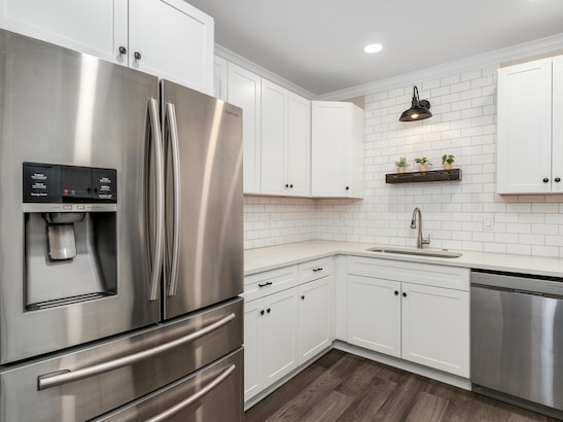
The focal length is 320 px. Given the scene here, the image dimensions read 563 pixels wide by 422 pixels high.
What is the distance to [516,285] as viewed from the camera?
2.15 meters

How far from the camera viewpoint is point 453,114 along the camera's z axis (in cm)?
298

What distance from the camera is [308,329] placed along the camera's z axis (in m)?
2.62

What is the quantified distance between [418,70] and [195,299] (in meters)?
2.97

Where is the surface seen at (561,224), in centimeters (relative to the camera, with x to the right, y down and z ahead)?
(216, 11, 251)

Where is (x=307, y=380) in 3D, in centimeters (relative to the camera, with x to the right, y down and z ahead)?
(20, 130, 249)

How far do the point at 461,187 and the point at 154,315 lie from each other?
2.79 meters

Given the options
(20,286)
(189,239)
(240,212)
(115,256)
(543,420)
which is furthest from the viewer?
(543,420)

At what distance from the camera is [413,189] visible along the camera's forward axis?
3199 mm

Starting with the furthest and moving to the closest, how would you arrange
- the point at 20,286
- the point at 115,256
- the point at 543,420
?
the point at 543,420 → the point at 115,256 → the point at 20,286

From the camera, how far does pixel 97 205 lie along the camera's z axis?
1.07 metres

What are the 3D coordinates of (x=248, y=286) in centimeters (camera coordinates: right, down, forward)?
(-21, 48, 205)

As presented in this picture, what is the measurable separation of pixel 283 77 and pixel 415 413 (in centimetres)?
304

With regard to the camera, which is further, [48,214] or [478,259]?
[478,259]

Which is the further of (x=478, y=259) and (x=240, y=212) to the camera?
(x=478, y=259)

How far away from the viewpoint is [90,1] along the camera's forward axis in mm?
1282

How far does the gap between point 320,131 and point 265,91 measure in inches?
31.5

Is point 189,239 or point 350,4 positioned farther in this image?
point 350,4

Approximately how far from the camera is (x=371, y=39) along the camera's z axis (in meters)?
2.53

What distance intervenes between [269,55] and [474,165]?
6.74 feet

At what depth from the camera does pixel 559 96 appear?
7.46 feet

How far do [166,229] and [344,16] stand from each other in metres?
1.92

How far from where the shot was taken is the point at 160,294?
1248 millimetres
